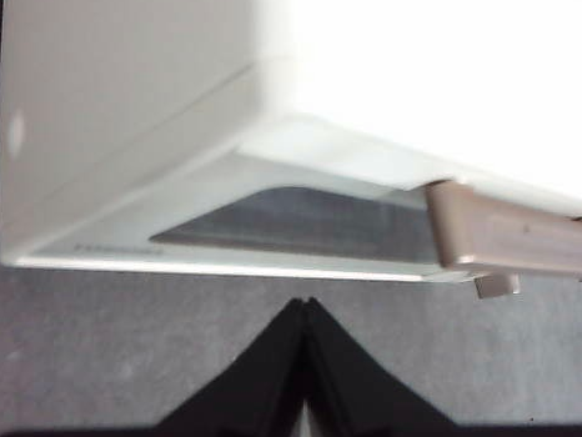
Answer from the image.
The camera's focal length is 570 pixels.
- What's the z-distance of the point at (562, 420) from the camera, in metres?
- about 0.609 metres
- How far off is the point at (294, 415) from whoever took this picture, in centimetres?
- about 10.7 centimetres
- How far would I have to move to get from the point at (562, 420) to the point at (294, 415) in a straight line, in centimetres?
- about 60.6 centimetres
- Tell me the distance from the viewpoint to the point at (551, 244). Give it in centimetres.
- about 21.7 centimetres
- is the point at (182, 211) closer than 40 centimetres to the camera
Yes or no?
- yes
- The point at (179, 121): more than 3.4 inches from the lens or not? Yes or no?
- yes
